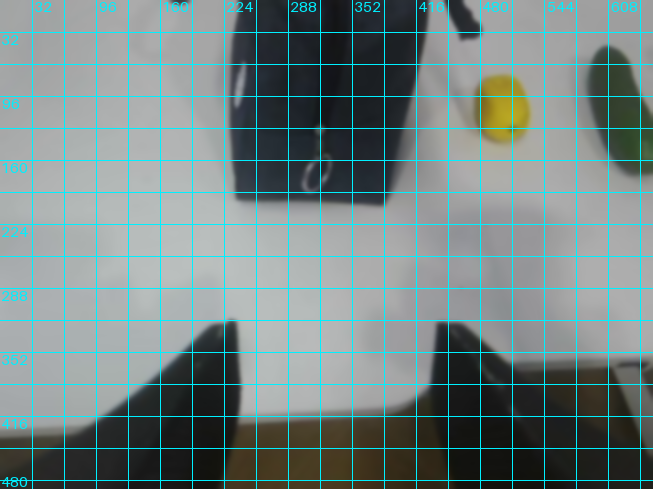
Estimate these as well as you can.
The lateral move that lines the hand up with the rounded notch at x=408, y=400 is 52 millimeters right.
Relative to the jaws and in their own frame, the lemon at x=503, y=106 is 158 millimeters right, 11 millimeters up and 373 millimeters forward.
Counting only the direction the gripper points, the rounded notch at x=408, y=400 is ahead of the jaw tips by 177 millimeters.
